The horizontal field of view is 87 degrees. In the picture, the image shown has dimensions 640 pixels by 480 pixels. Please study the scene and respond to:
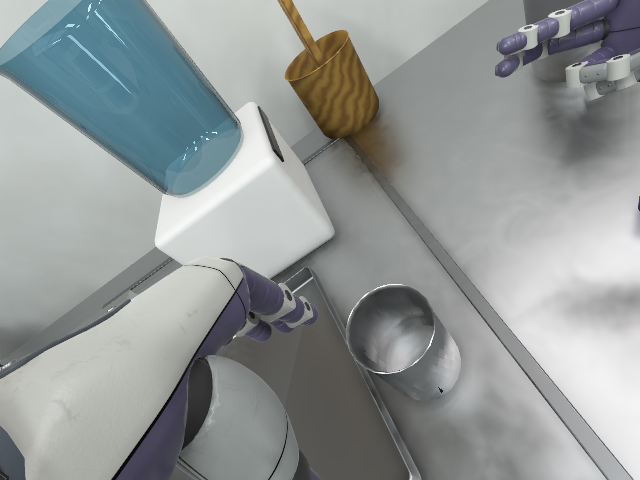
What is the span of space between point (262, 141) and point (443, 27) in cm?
77.4

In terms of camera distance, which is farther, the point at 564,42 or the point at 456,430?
the point at 456,430

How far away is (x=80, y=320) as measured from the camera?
3.529 feet

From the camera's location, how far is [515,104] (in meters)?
0.622

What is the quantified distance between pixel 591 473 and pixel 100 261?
1363mm

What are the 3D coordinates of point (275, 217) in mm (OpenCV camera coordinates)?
(-79, -40, 597)

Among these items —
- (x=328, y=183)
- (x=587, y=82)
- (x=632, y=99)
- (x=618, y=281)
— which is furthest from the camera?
(x=328, y=183)

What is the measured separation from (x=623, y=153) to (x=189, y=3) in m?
0.928

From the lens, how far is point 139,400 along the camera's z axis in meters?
0.070

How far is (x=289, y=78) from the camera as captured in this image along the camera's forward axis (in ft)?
2.707

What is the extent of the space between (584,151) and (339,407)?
1.677 feet

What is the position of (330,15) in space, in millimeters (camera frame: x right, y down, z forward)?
(28, -601, 905)

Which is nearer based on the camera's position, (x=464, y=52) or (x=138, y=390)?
(x=138, y=390)

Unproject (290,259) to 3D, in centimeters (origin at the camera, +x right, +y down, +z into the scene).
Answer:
(-5.8, 3.9, 66.9)

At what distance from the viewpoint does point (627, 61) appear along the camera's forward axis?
0.250 meters

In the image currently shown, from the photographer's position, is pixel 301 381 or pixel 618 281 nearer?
pixel 618 281

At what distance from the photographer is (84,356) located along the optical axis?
2.81 inches

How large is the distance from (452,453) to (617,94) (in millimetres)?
576

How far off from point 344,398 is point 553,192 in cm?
41.7

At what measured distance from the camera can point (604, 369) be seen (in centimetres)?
34.5

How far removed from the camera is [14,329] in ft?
4.218

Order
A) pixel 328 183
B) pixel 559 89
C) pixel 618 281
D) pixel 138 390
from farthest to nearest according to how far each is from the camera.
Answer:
1. pixel 328 183
2. pixel 559 89
3. pixel 618 281
4. pixel 138 390

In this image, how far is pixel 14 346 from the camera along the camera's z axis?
1.337m
